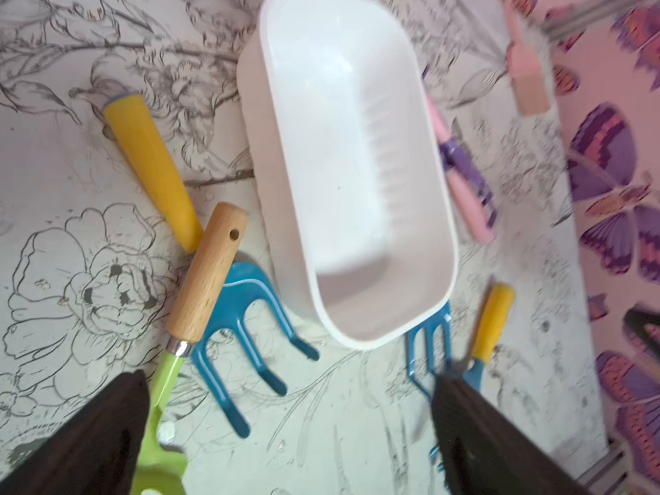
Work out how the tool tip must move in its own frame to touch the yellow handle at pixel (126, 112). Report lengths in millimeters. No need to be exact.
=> 100 millimeters left; 38 millimeters up; 146 millimeters forward
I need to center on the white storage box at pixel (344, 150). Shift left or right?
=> right
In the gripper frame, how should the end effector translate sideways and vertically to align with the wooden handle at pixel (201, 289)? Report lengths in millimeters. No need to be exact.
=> 54 millimeters left; 49 millimeters down
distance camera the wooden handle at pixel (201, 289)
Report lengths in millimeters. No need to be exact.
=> 204 millimeters
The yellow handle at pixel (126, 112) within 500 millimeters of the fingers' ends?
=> yes
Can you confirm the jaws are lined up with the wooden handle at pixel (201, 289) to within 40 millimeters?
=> no
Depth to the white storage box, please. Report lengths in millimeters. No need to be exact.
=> 329 millimeters
